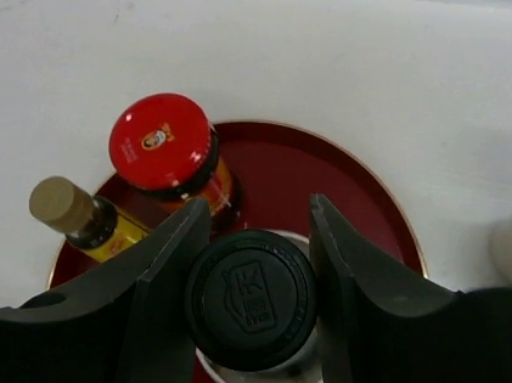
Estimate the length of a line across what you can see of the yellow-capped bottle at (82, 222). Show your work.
Actual size ≈ 3.4 cm
Endpoints: (69, 242), (100, 197)
Size in the image = √((100 − 69)² + (242 − 197)²) = 55 px
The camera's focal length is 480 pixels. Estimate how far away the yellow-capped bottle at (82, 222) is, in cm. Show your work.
Depth = focal length × actual size / size in the image = 480 × 3.4 / 55 = 29.7 cm
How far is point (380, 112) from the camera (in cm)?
44.7
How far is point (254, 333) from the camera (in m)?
0.096
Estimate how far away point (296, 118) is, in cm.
45.4
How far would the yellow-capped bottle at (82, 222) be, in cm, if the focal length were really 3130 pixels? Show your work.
Depth = focal length × actual size / size in the image = 3130 × 3.4 / 55 = 193.5 cm
